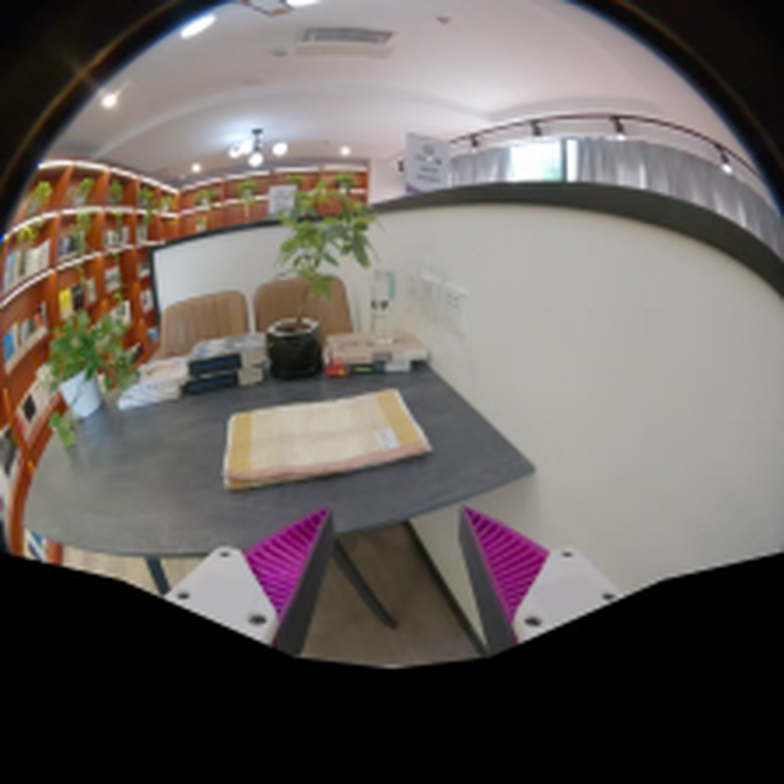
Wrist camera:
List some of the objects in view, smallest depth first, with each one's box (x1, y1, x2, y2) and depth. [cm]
folded beige towel: [224, 388, 430, 490], 50.0 cm
book: [189, 332, 266, 378], 65.0 cm
book: [182, 368, 262, 396], 65.7 cm
potted plant: [266, 178, 374, 378], 68.3 cm
white sign: [406, 133, 452, 192], 69.1 cm
brown chair: [161, 290, 248, 357], 104.0 cm
brown chair: [256, 276, 354, 336], 116.0 cm
white sign: [270, 186, 298, 217], 141.5 cm
gray curtain: [452, 147, 511, 186], 234.6 cm
potted plant: [238, 178, 259, 220], 351.0 cm

